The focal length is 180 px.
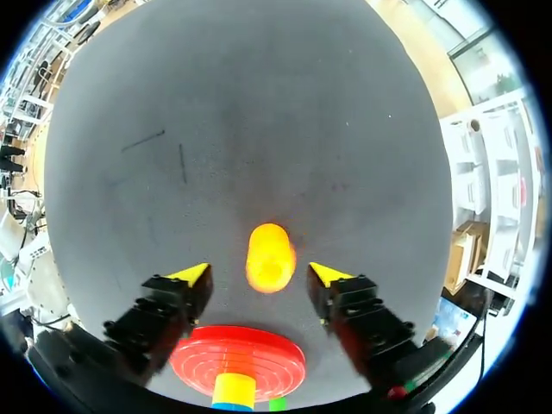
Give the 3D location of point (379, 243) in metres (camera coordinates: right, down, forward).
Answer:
(0.110, 0.041, 0.150)

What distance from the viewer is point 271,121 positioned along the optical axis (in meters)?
0.144

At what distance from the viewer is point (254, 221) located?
149 mm

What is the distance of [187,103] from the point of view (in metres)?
0.142

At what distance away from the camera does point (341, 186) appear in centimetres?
14.7

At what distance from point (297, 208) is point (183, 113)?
0.444 ft

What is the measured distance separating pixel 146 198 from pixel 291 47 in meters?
0.211

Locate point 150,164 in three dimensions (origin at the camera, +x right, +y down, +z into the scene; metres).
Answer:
(-0.109, -0.035, 0.145)

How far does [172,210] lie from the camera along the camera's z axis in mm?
148

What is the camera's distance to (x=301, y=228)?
0.149 meters

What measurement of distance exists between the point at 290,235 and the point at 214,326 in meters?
0.125

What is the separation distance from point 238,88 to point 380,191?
0.163 meters

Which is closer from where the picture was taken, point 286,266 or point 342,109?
point 286,266

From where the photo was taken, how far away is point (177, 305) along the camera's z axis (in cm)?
6.7

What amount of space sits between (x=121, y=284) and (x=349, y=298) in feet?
0.769

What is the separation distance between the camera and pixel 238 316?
15.3cm

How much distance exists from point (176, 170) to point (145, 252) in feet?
0.292

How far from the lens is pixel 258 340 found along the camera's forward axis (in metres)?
0.142

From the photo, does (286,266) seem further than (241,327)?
No

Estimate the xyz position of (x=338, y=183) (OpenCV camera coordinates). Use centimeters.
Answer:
(6.2, -1.6, 14.7)
